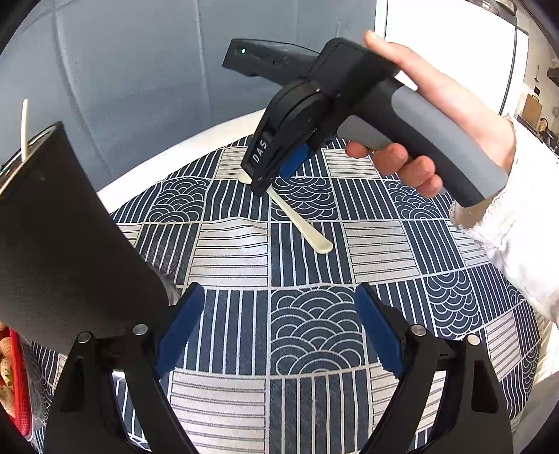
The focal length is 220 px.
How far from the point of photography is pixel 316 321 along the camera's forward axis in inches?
6.24

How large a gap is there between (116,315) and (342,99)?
0.583ft

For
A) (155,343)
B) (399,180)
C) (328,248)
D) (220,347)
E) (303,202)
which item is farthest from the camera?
(399,180)

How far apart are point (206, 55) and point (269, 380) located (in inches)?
16.05

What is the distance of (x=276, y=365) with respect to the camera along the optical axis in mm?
136

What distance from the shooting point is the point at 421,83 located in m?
0.091

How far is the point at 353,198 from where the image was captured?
0.819 feet

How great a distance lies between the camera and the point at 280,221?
22.5 centimetres

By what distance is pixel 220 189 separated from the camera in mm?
257

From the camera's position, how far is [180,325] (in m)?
0.081

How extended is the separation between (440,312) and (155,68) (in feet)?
1.472

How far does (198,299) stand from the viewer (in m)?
0.105

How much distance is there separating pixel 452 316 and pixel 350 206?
167mm

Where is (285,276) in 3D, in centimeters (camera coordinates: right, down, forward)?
(0.5, 4.3, 18.5)

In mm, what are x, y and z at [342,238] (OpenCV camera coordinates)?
(63, 11, 211)

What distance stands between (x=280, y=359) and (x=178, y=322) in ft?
0.304

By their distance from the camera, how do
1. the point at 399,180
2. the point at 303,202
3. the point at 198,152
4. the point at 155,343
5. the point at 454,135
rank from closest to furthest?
the point at 155,343 → the point at 454,135 → the point at 303,202 → the point at 399,180 → the point at 198,152

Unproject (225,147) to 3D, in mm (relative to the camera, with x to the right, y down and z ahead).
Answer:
(-84, -125, 320)

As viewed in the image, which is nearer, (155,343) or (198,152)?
(155,343)

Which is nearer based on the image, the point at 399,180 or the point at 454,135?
the point at 454,135

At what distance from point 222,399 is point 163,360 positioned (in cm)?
9.4

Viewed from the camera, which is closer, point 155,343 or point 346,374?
point 155,343

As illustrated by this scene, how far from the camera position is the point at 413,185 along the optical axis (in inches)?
5.20
